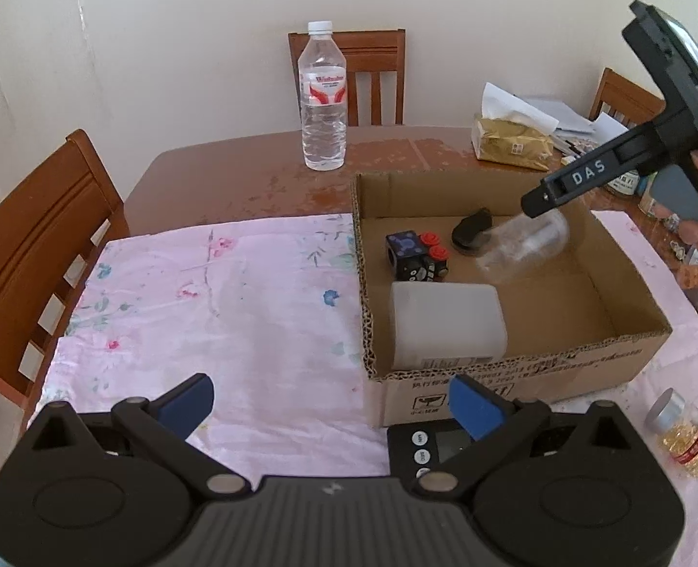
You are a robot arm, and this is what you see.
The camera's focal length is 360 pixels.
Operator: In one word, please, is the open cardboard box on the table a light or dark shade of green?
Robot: Brown
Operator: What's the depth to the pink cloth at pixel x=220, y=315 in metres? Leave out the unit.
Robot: 0.320
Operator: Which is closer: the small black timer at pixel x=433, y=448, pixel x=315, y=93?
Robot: small black timer at pixel x=433, y=448
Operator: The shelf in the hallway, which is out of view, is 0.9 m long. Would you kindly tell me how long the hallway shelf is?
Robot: The hallway shelf is 0.9 m long.
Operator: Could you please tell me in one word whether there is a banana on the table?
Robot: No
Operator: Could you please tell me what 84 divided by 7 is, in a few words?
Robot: It is twelve
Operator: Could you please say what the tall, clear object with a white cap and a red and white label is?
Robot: It is a plastic water bottle.
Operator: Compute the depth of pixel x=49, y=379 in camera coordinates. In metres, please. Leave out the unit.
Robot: 0.258
